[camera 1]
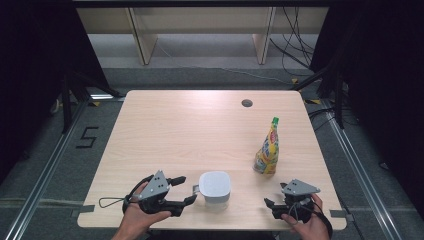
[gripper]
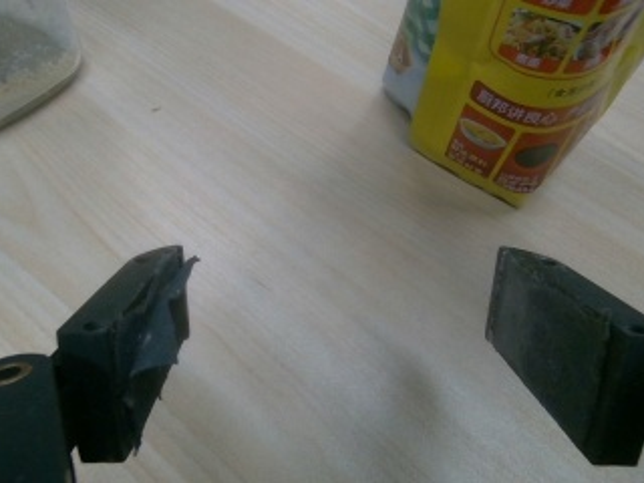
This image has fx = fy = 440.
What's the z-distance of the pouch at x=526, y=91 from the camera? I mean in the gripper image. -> About 12.1 centimeters.
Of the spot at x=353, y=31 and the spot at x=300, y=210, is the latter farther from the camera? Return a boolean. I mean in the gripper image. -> False
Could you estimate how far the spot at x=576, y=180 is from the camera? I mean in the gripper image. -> About 17.3 centimeters.
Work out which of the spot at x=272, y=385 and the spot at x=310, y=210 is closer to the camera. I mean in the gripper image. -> The spot at x=272, y=385.
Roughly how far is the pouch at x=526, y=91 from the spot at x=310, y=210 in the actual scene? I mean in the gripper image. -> About 7.4 centimeters.
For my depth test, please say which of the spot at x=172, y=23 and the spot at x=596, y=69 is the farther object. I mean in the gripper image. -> The spot at x=172, y=23.
